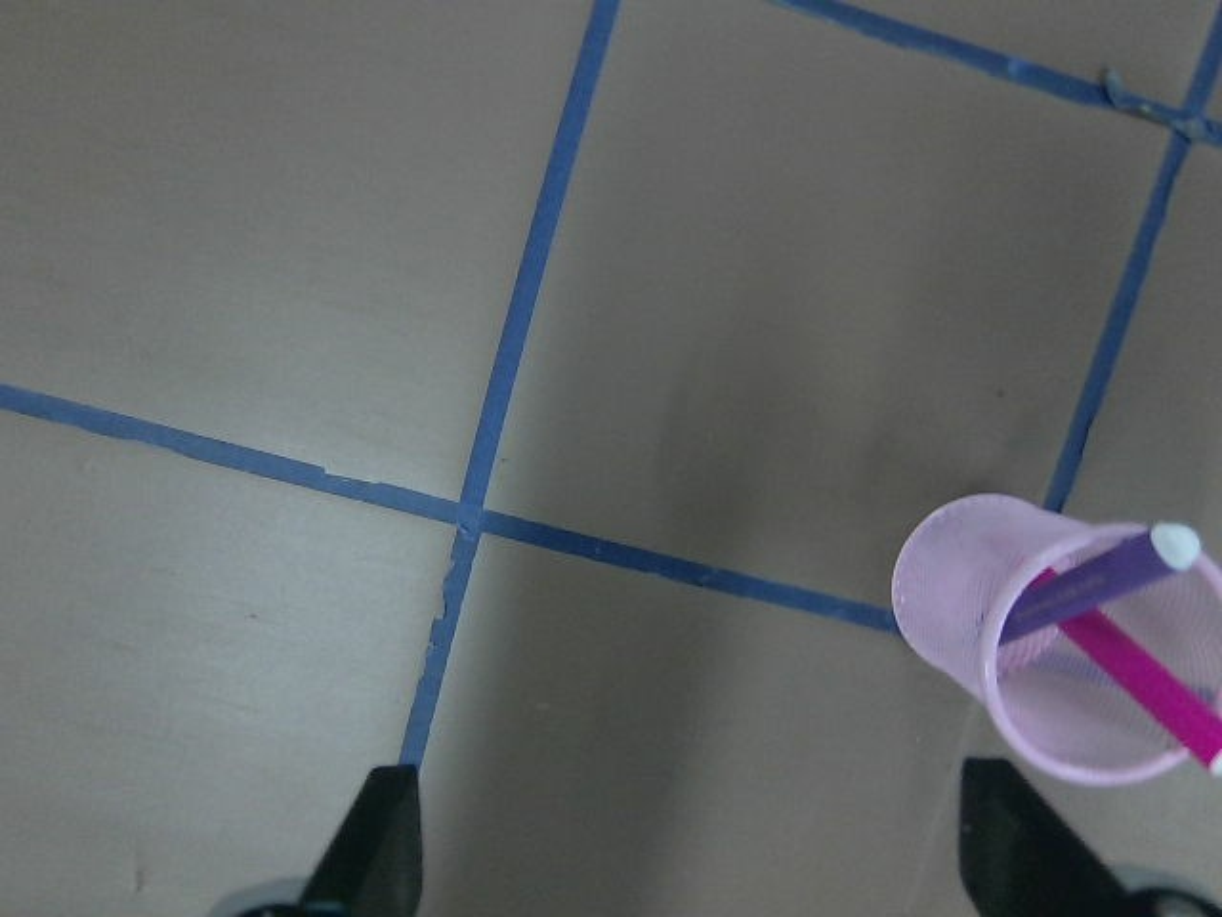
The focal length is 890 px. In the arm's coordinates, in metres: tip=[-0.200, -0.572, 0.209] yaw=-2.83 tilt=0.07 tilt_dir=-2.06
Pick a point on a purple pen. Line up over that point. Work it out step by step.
Purple pen: pixel (1159, 553)
Going straight down, the gripper lands at: (623, 563)
Error right in the picture ≈ 0.160 m
Error up in the picture ≈ 0.019 m
Picture right, in the arm's axes = (cos(yaw), sin(yaw)) = (cos(-2.83), sin(-2.83)) = (-0.952, -0.307)
Picture up, in the arm's axes = (-sin(yaw), cos(yaw)) = (0.307, -0.952)
Move = error right * picture right + error up * picture up = 0.160 * (-0.952, -0.307) + 0.019 * (0.307, -0.952) = (-0.146, -0.067) m
New position = tip + move = (-0.200, -0.572) + (-0.146, -0.067) = (-0.346, -0.639) m
Distance to move = sqrt((-0.146)^2 + (-0.067)^2) = 0.161 m
Lined up to begin with (within 0.02 m)? 0.161 >= 0.02, so no
